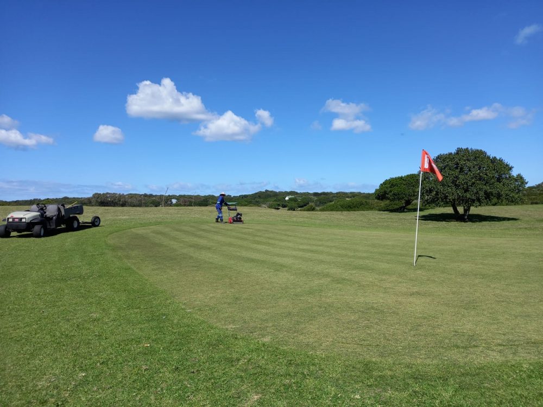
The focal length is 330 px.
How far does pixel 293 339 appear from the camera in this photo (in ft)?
19.5

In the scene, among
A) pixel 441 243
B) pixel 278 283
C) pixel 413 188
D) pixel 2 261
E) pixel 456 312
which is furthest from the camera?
pixel 413 188

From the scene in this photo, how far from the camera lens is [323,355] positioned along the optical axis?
532cm

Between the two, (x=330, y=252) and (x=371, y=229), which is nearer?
(x=330, y=252)

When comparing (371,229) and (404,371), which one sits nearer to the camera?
(404,371)

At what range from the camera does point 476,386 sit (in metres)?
4.44

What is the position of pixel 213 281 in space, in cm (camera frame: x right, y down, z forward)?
(-176, 235, 1002)

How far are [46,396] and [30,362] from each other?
1.17 m

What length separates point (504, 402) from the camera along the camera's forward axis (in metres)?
4.09

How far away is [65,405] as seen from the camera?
13.6 ft

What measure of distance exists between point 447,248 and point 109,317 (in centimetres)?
1496

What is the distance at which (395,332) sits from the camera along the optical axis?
6176 millimetres

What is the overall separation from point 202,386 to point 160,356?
1176 mm

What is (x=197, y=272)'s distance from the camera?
11.2 m

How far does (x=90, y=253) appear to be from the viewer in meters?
14.8

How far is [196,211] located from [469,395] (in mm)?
44747

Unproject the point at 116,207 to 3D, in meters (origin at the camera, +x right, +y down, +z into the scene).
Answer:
(-24.87, 0.57, 53.31)

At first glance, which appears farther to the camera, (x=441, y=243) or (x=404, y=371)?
(x=441, y=243)

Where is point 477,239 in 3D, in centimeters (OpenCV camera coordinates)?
(1228, 216, 1986)

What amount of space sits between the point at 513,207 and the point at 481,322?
58123 millimetres

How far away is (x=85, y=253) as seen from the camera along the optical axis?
14.9 meters

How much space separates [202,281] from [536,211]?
174 feet

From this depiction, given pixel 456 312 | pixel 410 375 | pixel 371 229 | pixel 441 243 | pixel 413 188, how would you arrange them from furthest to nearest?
1. pixel 413 188
2. pixel 371 229
3. pixel 441 243
4. pixel 456 312
5. pixel 410 375
